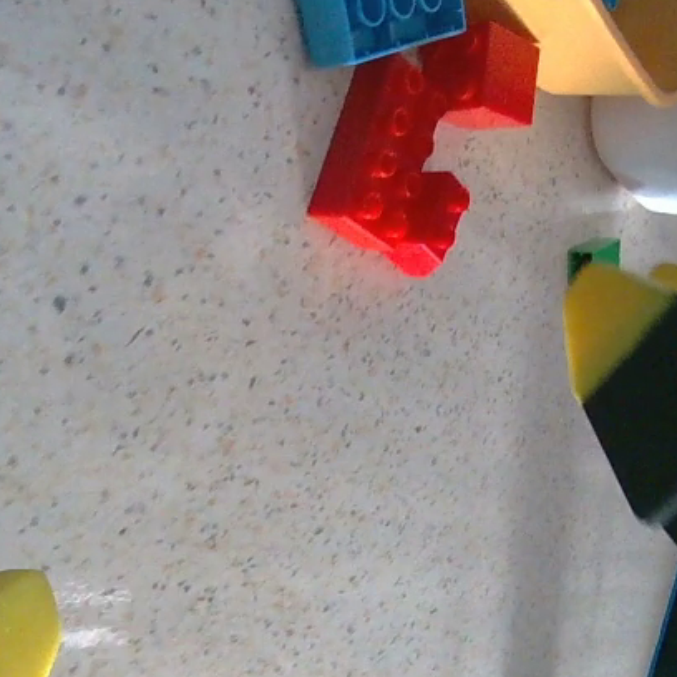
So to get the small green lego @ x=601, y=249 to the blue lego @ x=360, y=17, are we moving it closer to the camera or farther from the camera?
Closer.
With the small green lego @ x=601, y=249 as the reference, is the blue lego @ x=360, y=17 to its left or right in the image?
Left.
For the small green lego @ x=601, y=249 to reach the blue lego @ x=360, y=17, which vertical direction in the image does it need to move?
Up.
